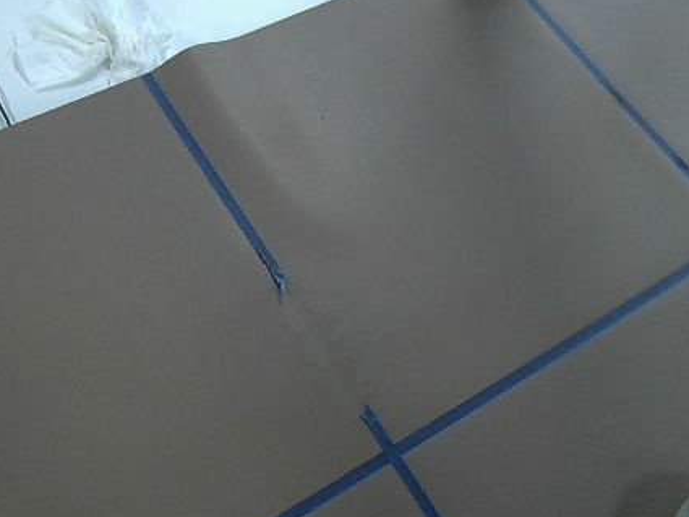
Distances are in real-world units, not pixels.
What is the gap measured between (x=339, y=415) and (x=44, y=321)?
0.233m

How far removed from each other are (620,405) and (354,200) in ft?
0.886

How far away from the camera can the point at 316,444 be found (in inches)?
21.53

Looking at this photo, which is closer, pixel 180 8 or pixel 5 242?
pixel 5 242

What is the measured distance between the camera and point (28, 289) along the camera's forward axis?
0.559 m

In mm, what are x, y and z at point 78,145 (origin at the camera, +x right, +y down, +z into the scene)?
(-224, -96, 627)

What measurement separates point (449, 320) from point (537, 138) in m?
0.210

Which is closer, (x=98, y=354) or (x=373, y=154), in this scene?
(x=98, y=354)

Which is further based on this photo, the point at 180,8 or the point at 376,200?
the point at 180,8

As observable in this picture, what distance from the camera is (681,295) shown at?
0.667 m

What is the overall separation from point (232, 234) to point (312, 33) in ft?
0.765

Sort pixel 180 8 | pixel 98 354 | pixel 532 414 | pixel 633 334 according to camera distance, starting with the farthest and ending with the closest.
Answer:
1. pixel 180 8
2. pixel 633 334
3. pixel 532 414
4. pixel 98 354

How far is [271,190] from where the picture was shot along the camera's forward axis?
0.641m

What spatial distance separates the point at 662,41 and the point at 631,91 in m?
0.083

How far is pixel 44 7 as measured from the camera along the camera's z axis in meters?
0.799

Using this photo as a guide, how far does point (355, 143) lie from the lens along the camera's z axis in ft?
2.226

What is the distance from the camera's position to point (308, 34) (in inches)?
28.66

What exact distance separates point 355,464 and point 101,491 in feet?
0.597

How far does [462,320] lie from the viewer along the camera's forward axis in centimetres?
61.7

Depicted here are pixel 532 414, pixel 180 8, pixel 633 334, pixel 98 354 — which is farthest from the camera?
pixel 180 8

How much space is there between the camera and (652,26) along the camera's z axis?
0.812 metres

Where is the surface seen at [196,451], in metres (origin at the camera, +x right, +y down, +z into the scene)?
(-0.106, 0.138, 0.527)

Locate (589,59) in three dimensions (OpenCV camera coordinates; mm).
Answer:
(238, -194, 774)
